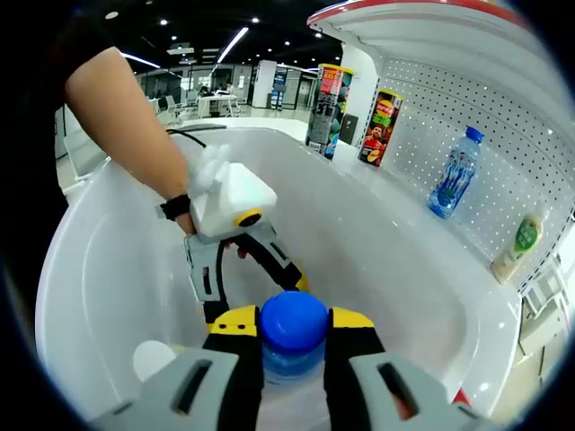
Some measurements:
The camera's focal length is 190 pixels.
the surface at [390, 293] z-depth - 6 in
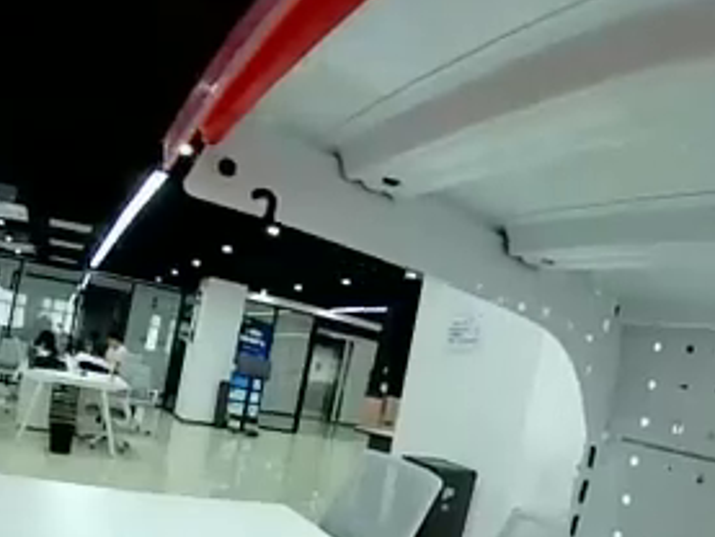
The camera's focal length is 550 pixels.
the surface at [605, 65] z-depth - 5 in
